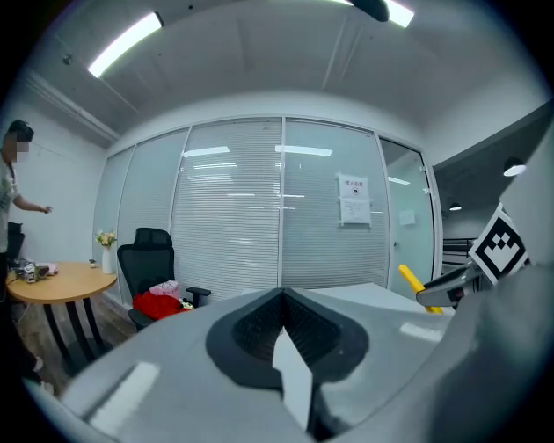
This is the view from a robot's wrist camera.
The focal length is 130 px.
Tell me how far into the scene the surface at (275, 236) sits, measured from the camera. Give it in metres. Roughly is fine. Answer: The camera is 1.08 m from the surface at (275, 236).
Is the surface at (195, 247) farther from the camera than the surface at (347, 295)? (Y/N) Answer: Y
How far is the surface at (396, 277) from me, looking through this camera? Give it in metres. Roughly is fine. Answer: Roughly 1.67 m from the viewpoint.
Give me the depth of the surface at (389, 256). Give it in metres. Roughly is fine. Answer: Estimated at 1.03 m.
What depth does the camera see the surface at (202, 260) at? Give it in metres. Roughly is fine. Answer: It's 1.07 m away.
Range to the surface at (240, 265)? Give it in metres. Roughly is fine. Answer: The surface at (240, 265) sits about 1.06 m away.
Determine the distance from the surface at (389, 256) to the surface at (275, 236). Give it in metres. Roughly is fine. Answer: ~1.13 m
